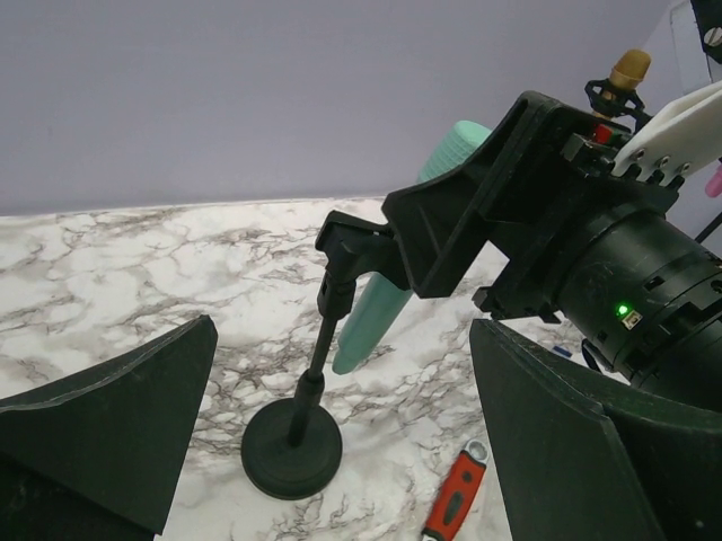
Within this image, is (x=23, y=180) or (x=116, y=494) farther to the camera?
(x=23, y=180)

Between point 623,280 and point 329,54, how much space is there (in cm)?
58.2

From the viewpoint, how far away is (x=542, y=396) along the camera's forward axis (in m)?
0.09

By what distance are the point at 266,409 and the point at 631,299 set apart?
421 millimetres

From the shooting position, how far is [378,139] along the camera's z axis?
76.8 cm

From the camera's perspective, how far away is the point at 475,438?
0.55 m

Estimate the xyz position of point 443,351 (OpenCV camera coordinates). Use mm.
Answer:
(114, 108, 630)

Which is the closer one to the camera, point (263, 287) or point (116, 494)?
point (116, 494)

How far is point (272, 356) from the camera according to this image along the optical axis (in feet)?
1.84

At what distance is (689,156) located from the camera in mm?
179

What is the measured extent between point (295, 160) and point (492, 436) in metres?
0.67

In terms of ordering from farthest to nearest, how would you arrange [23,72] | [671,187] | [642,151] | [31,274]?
[31,274], [23,72], [671,187], [642,151]

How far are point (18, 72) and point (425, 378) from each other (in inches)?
24.32

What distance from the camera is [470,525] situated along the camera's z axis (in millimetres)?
473

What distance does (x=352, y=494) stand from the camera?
1.536 feet

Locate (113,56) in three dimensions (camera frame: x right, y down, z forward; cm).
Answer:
(-30.6, -26.7, 53.3)

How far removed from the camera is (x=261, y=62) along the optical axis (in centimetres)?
60.3

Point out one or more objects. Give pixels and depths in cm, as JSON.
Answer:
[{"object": "stand", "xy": [296, 445], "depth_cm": 46.8}]
